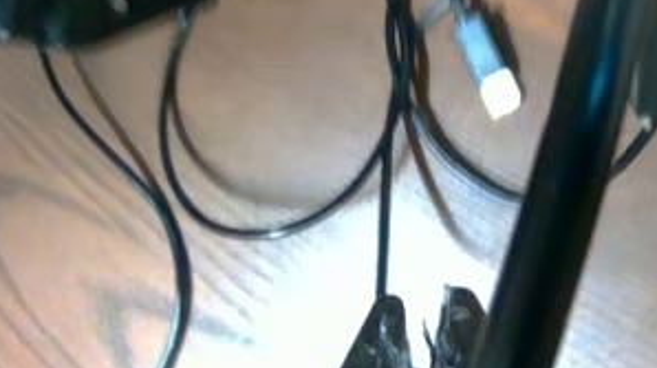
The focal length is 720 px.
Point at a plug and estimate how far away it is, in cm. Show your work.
Position in the image: (499, 91)
Opposite edges: (469, 11), (511, 113)
Span in pixels = √((511 - 469)² + (113 - 11)²) = 110 px
True span ≈ 4.6 cm
Distance = focal length × true span / span in pixels = 720 × 4.6 / 110 = 30.1 cm
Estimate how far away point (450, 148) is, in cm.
30.1
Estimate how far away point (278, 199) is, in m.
0.330
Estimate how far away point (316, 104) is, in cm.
32.5
